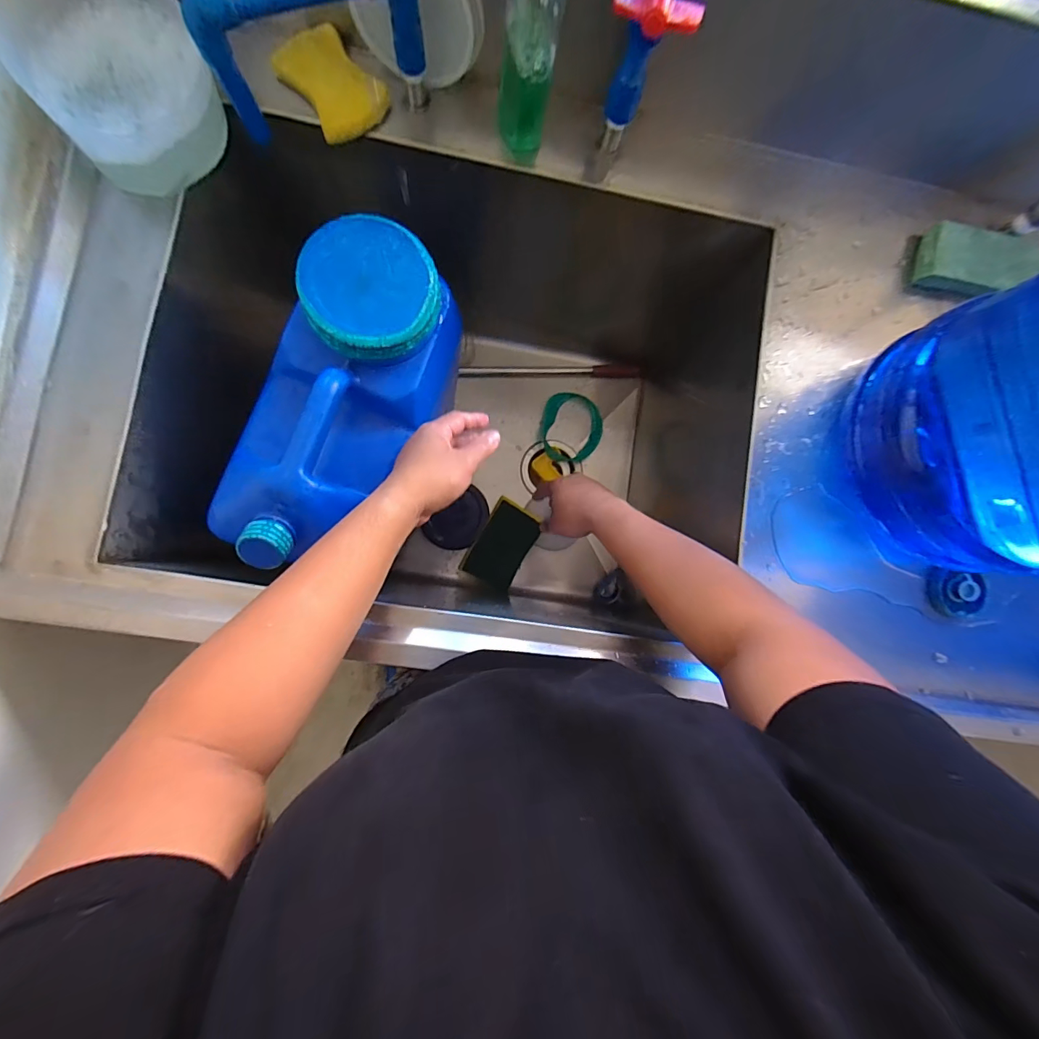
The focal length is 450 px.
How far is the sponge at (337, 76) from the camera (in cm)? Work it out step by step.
Edges: (295, 34), (370, 131)
Real size ≈ 11.9 cm
Size in the image = √((370 − 295)² + (131 − 34)²) = 123 px
Depth = focal length × real size ÷ size in the image = 450 × 11.9 ÷ 123 = 43.5 cm
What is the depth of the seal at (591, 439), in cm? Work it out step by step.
Edges: (573, 392), (573, 464)
Real size ≈ 13.4 cm
Size in the image = 464 − 392 = 72 px
Depth = focal length × real size ÷ size in the image = 450 × 13.4 ÷ 72 = 83.8 cm
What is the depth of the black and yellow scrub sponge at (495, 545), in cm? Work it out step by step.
Edges: (525, 508), (481, 583)
Real size ≈ 15.2 cm
Size in the image = √((525 − 481)² + (583 − 508)²) = 87 px
Depth = focal length × real size ÷ size in the image = 450 × 15.2 ÷ 87 = 78.6 cm
